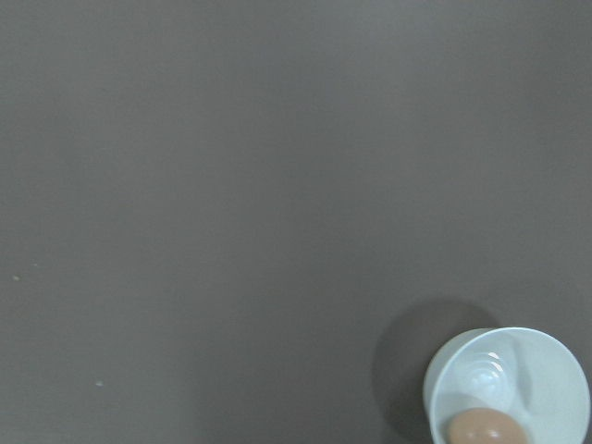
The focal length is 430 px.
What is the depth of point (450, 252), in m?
0.349
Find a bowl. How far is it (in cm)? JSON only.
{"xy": [514, 370], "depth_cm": 35.0}
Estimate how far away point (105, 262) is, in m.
0.323
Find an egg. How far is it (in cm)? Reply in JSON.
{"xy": [475, 425], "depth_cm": 32.1}
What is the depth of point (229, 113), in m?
0.334
